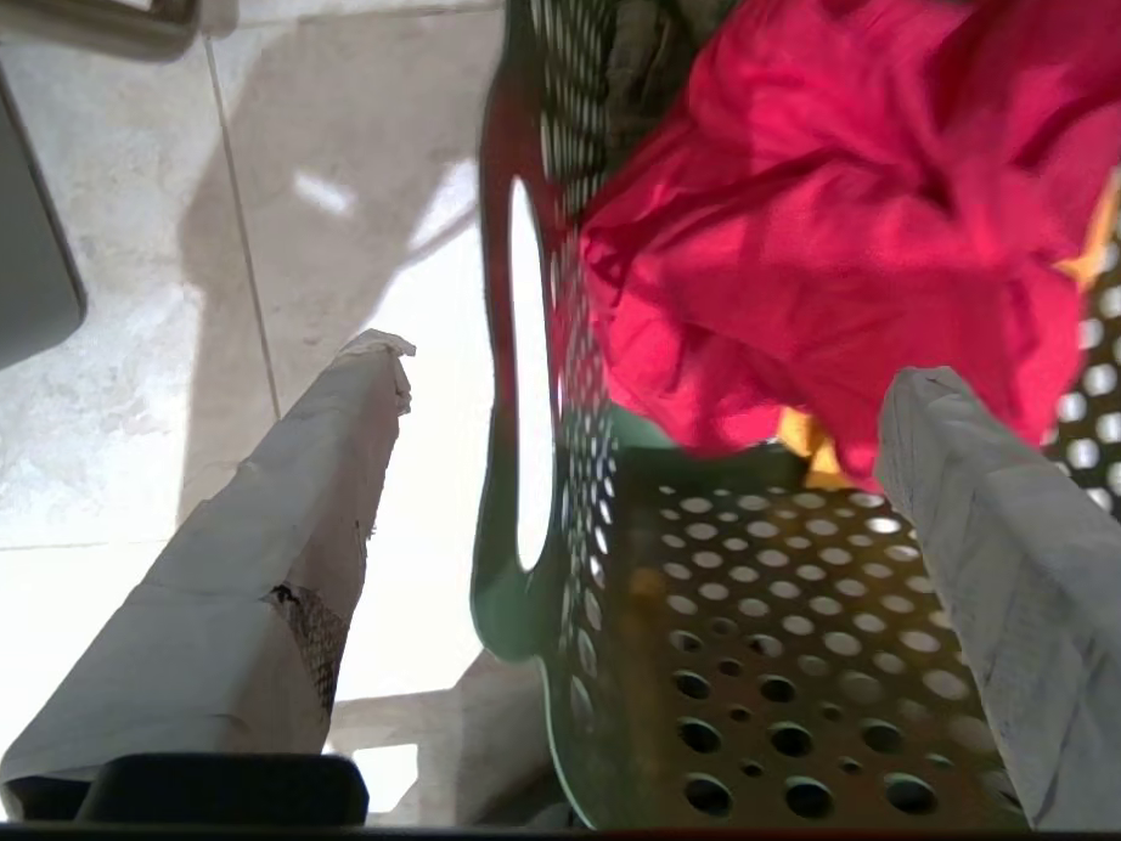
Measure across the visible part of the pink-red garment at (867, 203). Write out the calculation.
Physical size ≈ 19.4 cm
Opposite edges: (633, 158), (1084, 245)
Size in the image = √((1084 − 633)² + (245 − 158)²) = 459 px
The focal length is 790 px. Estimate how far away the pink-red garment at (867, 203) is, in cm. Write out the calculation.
Depth = focal length × physical size / size in the image = 790 × 19.4 / 459 = 33.4 cm
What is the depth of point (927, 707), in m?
0.34
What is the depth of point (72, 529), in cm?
61.7
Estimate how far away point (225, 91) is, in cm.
54.8
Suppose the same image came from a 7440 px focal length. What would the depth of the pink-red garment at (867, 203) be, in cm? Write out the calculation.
Depth = focal length × physical size / size in the image = 7440 × 19.4 / 459 = 314.5 cm
